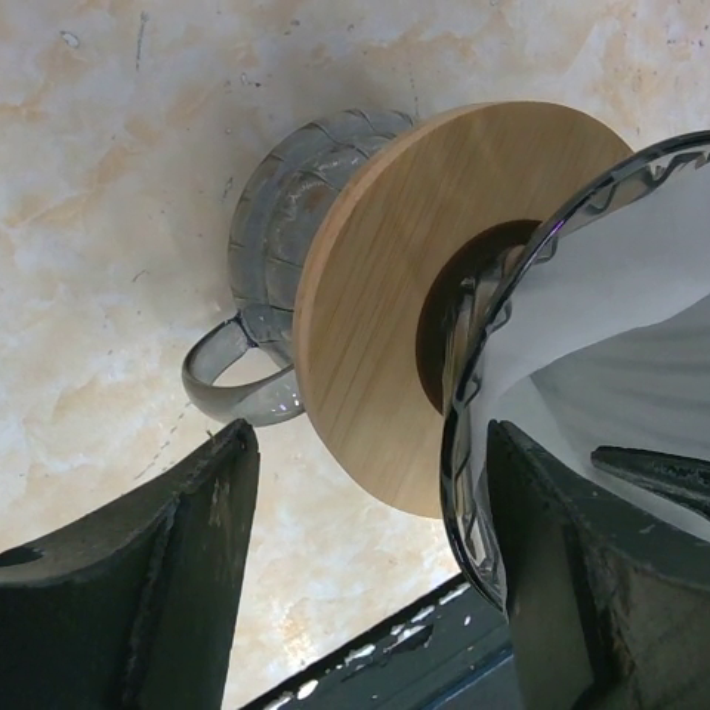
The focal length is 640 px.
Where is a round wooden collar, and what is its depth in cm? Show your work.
Position in the image: (484, 169)
Opposite edges: (335, 455), (521, 102)
Apparent span = √((521 - 335)² + (455 - 102)²) = 399 px
Physical span ≈ 10.2 cm
Depth = focal length × physical span / apparent span = 640 × 10.2 / 399 = 16.4 cm
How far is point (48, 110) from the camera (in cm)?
21.1
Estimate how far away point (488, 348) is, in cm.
11.1
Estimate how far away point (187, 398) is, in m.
0.257
